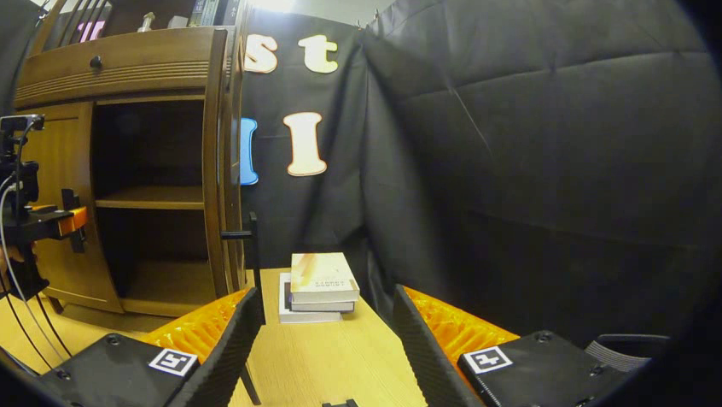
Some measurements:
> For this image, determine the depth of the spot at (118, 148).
approximately 56 centimetres
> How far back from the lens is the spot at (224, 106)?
approximately 40 centimetres
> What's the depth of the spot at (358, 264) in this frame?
approximately 132 centimetres
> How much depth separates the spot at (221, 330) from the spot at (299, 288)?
approximately 55 centimetres
